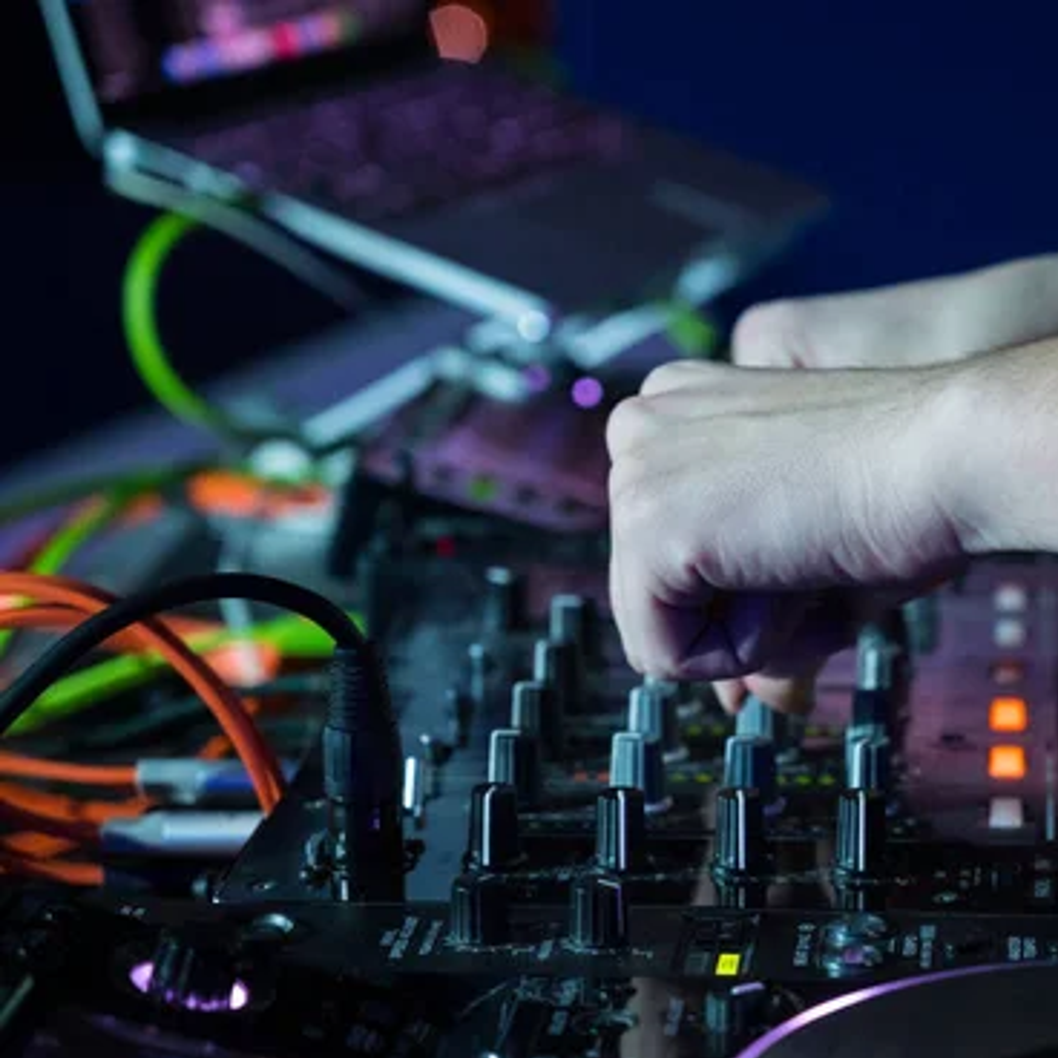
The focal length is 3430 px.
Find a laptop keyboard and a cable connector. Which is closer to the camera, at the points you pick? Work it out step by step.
Laptop keyboard: pixel (412, 142), depth: about 163.5 cm
Cable connector: pixel (363, 777), depth: about 91.8 cm
Compare the depths: 91.8 < 163.5
Closer to the camera: cable connector
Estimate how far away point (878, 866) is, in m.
0.911
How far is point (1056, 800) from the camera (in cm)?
97.5
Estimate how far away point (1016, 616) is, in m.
1.164
